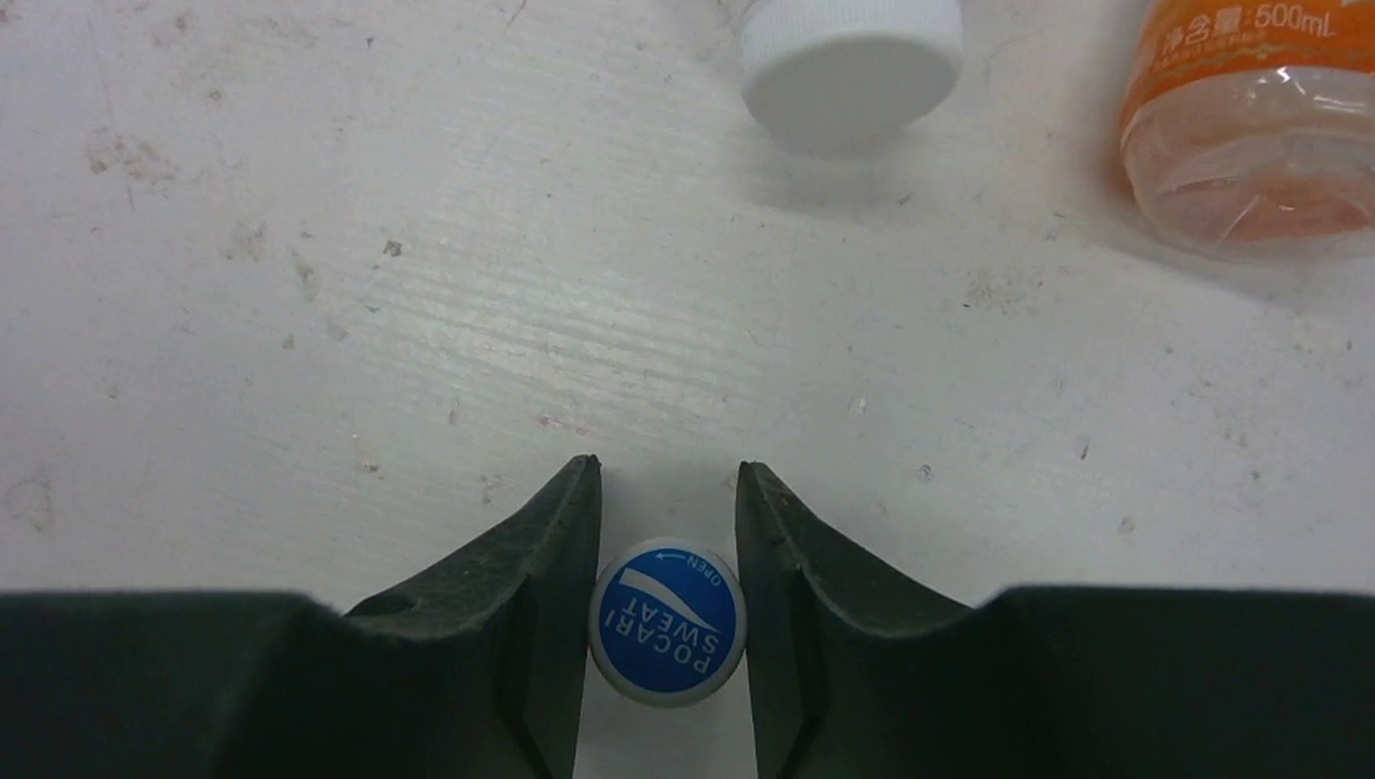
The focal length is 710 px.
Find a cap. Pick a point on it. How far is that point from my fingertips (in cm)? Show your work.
Where the fingertips would meet: at (668, 475), depth ≈ 14.9 cm
Cap: at (852, 64), depth ≈ 11.9 cm
Forward = object depth - fingertip depth = 11.9 - 14.9 = -3.0 cm
Right of the fingertips ≈ 3.2 cm
Down from the fingertips ≈ -7.3 cm
Total distance = √(forward² + right² + down²) = √((-3.0)² + 3.2² + (-7.3)²) = 8.5 cm
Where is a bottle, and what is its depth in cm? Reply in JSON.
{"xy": [1247, 114], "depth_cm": 12.7}
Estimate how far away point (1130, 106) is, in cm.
14.3
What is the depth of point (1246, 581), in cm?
16.2
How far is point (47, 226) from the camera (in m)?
0.16
